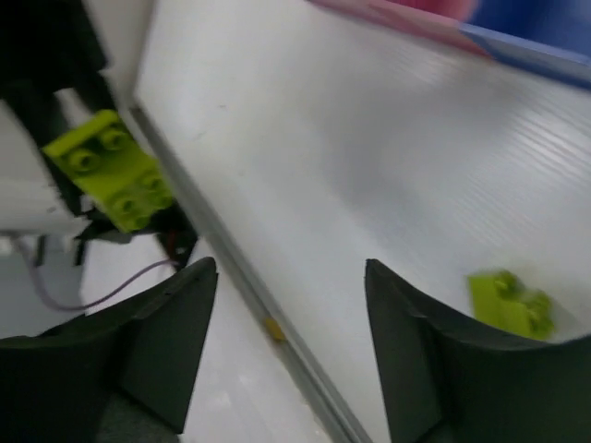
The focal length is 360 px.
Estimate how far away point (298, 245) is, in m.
0.420
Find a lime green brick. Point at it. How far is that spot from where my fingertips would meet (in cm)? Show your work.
Where the fingertips would meet: at (289, 265), depth ≈ 14.9 cm
Lime green brick: at (99, 154), depth ≈ 16.0 cm
Ahead = object depth - fingertip depth = 16.0 - 14.9 = 1.1 cm
Right of the fingertips ≈ -8.5 cm
Down from the fingertips ≈ -4.8 cm
Total distance = √(ahead² + right² + down²) = √(1.1² + (-8.5)² + (-4.8)²) = 9.8 cm
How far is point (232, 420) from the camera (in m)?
0.527
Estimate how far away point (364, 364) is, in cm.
36.0
